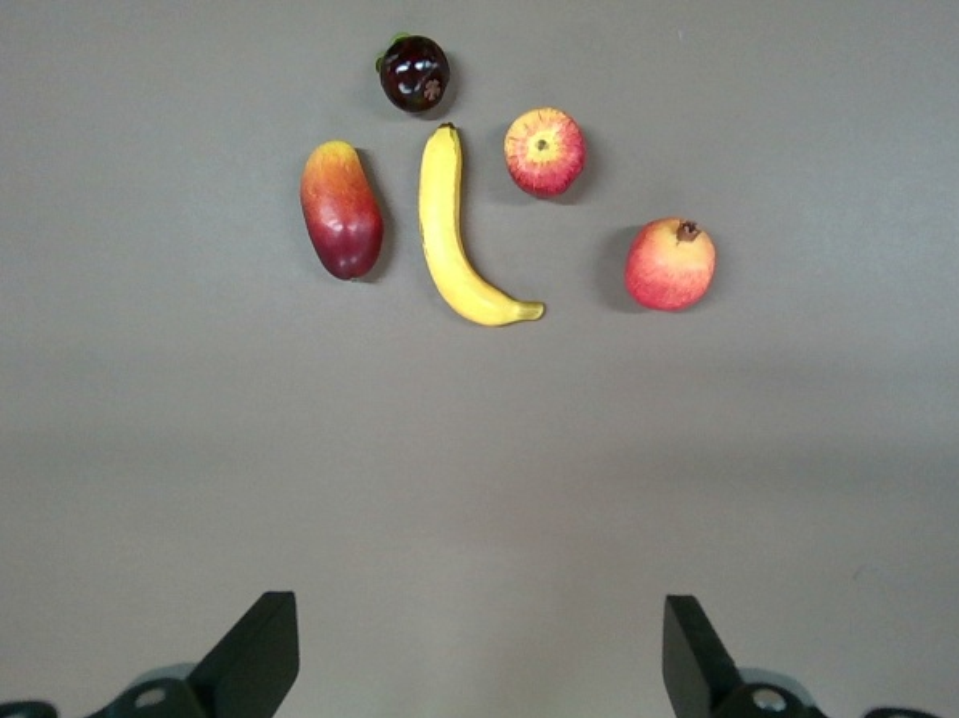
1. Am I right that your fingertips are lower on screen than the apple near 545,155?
Yes.
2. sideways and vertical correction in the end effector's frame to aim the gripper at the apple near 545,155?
Right by 3.1 cm / up by 22.6 cm.
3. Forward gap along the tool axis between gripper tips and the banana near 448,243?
41.0 cm.
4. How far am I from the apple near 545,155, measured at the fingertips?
43.4 cm.
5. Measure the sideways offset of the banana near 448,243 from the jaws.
Left by 5.3 cm.
